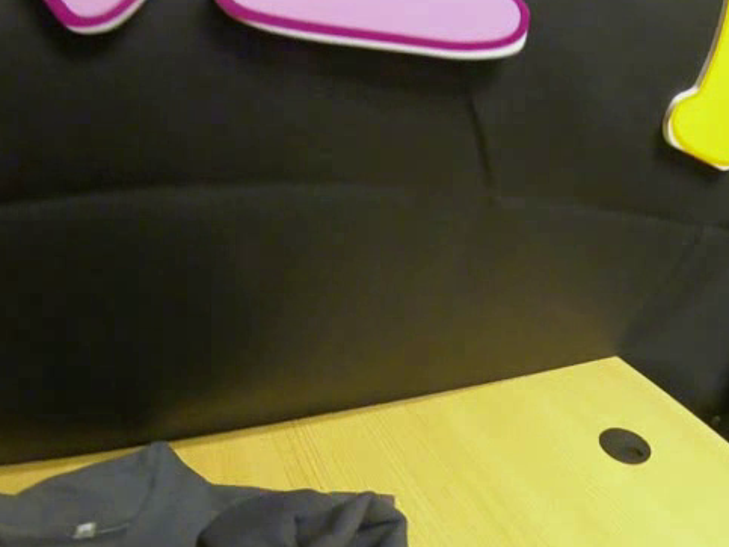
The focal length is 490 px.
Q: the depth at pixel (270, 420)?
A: 35.8 centimeters.
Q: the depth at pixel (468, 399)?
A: 42.2 centimeters.
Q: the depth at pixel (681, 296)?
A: 45.9 centimeters.
